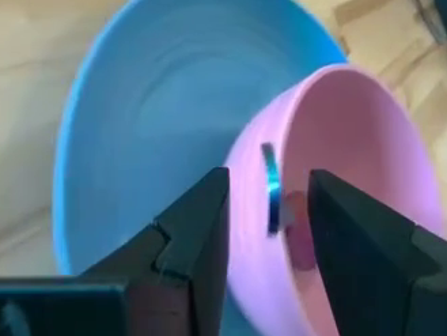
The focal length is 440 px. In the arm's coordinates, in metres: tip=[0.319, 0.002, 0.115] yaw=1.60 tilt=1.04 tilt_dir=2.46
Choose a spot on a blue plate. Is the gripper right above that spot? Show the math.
Blue plate: pixel (154, 94)
Going straight down, the gripper lands at: (67, 222)
Gap right in the picture ≈ 0.054 m
Gap up in the picture ≈ 0.077 m
Picture right, in the arm's axes = (cos(yaw), sin(yaw)) = (cos(1.60), sin(1.60)) = (-0.029, 1.000)
Picture up, in the arm's axes = (-sin(yaw), cos(yaw)) = (-1.000, -0.029)
Move = gap right × picture right + gap up × picture up = 0.054 × (-0.029, 1.000) + 0.077 × (-1.000, -0.029) = (-0.079, 0.052) m
Goal = tip + move = (0.319, 0.002) + (-0.079, 0.052) = (0.240, 0.054) m
Distance to move = √((-0.079)² + 0.052²) = 0.095 m
Lined up (within 0.02 m)? 0.095 ≥ 0.02, so no
